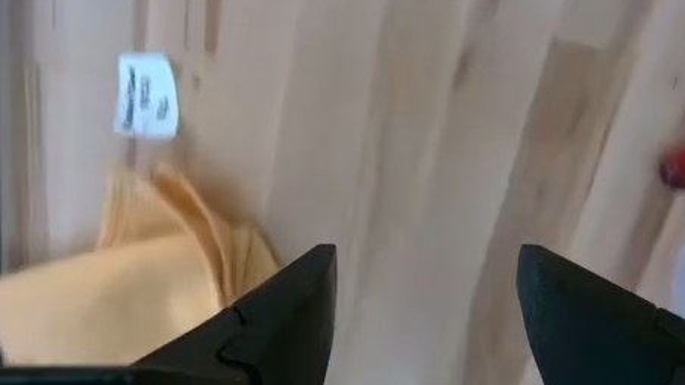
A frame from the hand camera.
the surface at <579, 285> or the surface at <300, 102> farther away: the surface at <300, 102>
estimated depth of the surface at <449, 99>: 10.2 inches
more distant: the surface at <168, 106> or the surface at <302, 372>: the surface at <168, 106>
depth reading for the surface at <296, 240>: 12.1 inches
